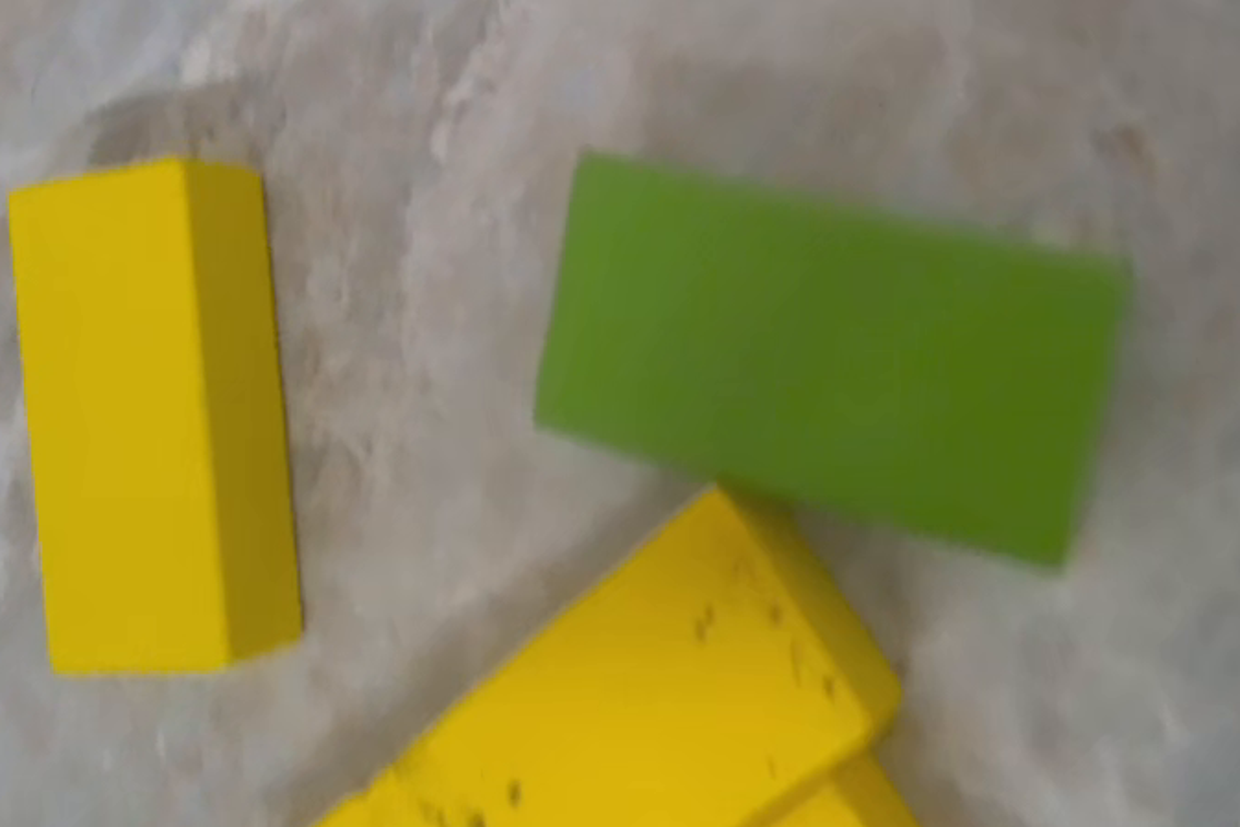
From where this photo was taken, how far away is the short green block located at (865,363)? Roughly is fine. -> I'd estimate 5 in.
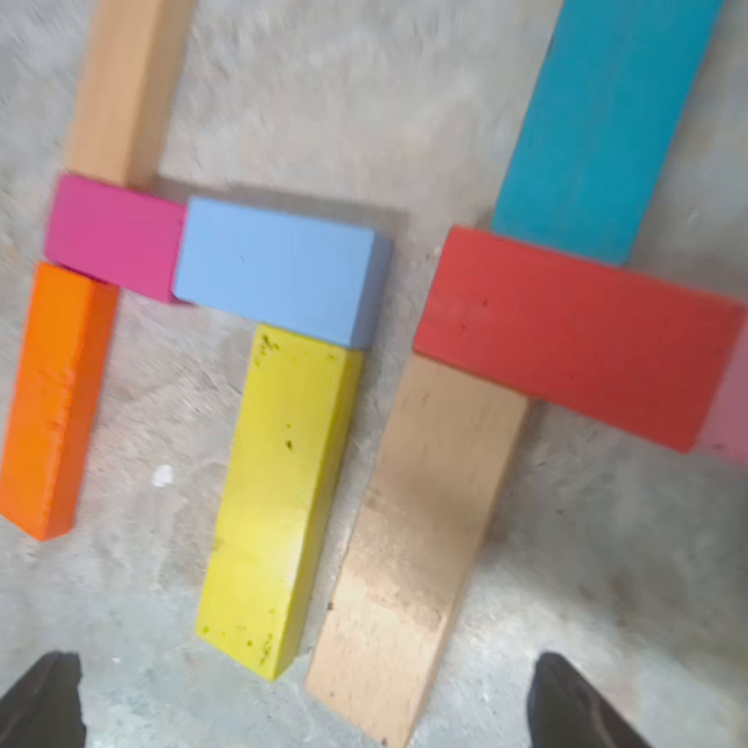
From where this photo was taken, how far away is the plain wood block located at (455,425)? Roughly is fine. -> I'd estimate 5 in.
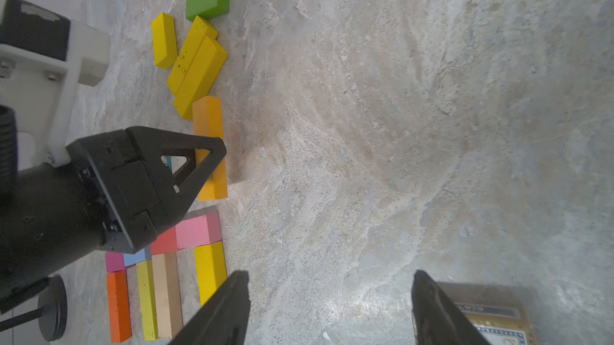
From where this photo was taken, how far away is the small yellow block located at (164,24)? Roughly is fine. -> I'd estimate 13 in.
